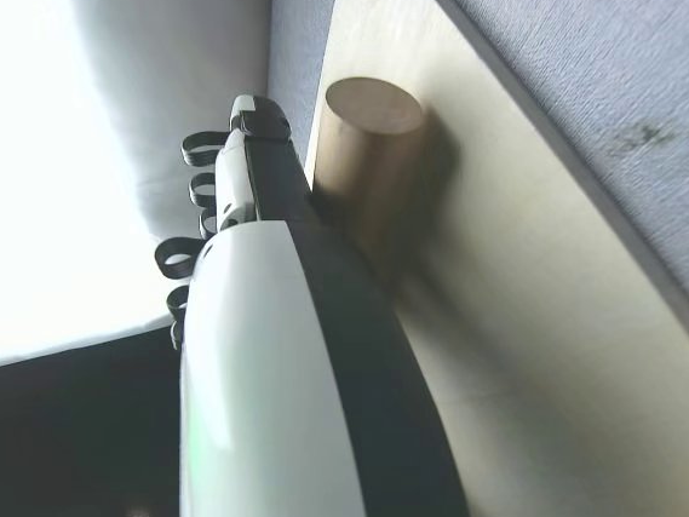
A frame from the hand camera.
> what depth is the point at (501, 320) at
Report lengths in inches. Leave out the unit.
4.0
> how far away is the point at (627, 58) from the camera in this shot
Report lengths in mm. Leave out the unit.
67
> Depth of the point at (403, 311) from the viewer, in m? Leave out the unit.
0.148
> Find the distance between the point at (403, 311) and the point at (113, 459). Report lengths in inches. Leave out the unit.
21.1
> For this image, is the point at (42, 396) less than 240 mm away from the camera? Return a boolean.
False
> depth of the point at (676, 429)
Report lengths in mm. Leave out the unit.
66
